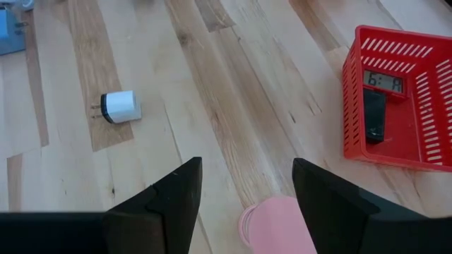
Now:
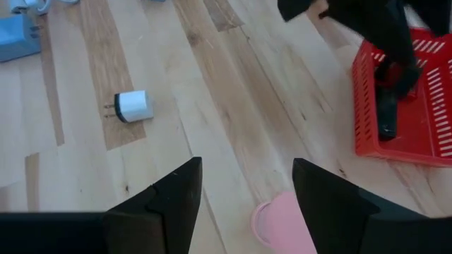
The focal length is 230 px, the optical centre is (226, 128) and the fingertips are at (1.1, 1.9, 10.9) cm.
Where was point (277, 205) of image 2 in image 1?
[265, 209]
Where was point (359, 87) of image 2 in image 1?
[349, 90]
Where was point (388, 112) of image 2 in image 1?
[376, 115]
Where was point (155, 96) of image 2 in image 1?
[143, 97]
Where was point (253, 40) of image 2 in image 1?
[244, 41]
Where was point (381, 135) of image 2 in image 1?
[369, 138]
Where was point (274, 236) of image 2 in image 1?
[261, 240]
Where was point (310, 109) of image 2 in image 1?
[300, 112]
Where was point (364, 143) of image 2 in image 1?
[352, 146]
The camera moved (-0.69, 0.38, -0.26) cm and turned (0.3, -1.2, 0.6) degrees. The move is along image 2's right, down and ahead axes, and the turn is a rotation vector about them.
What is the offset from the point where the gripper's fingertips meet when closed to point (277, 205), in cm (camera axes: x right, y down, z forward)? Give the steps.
In image 1: (265, 209)
Lens distortion: small
Corrected for the turn = (265, 209) rotated by (-0.3, 1.2, -0.6) degrees = (271, 210)
Parallax in x = 271 - 277 = -6 px, too small to triangulate
Estimated depth ~ 14.4 cm
Right of the camera = (x - centre x) * depth / focal length = (277 - 226) * 14.4 / 230 = 3.2 cm
Down from the camera = (y - centre y) * depth / focal length = (205 - 128) * 14.4 / 230 = 4.8 cm
Offset = (right, down, depth) - fingertips = (3.2, 4.8, 14.4) - (1.1, 1.9, 10.9) = (2.1, 2.9, 3.5) cm
If I closed now, would that point be between the fingertips? no
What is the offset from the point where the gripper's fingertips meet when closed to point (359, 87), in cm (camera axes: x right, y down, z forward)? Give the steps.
In image 1: (349, 90)
Lens distortion: small
Corrected for the turn = (349, 90) rotated by (-0.3, 1.2, -0.6) degrees = (355, 89)
Parallax in x = 355 - 359 = -4 px, too small to triangulate
Estimated depth ~ 26.3 cm
Right of the camera ~ 15.4 cm
Down from the camera ~ -4.7 cm
Offset = (right, down, depth) - fingertips = (15.4, -4.7, 26.3) - (1.1, 1.9, 10.9) = (14.3, -6.6, 15.4) cm
If I closed now, would that point be between the fingertips? no
